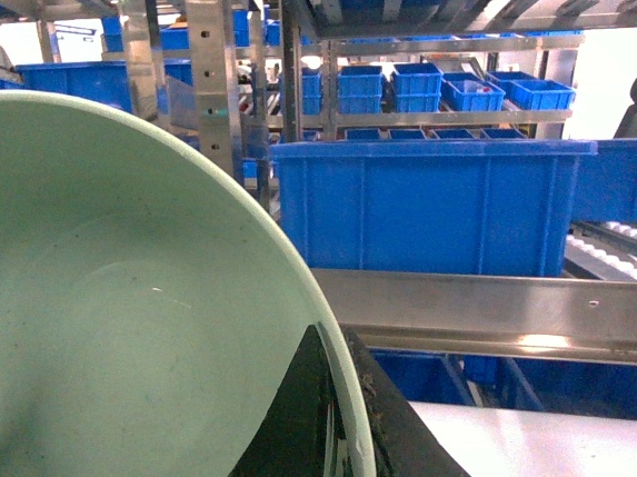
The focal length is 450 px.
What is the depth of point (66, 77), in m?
1.082
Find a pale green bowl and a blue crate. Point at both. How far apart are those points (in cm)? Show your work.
Pale green bowl: at (121, 308), depth ≈ 11.4 cm
Blue crate: at (501, 196), depth ≈ 48.8 cm
Difference across the image ≈ 28.5 cm
Depth difference = 48.8 - 11.4 = 37.4 cm
Total distance = √(difference across the image² + depth difference²) = √(28.5² + 37.4²) = 47.0 cm
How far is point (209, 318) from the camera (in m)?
0.108
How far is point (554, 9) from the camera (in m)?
1.082
